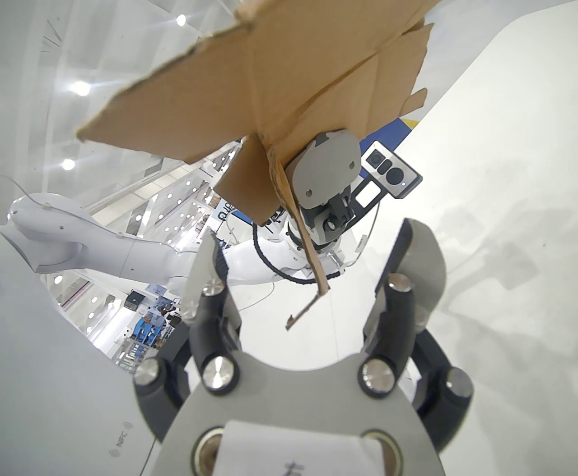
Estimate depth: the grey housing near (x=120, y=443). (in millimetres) 217
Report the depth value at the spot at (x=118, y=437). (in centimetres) 22.0
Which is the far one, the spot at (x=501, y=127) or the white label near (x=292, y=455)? spot at (x=501, y=127)
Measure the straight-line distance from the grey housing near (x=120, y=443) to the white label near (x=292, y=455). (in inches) 13.2
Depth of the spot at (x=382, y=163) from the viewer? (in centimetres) 23.5
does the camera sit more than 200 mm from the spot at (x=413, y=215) yes
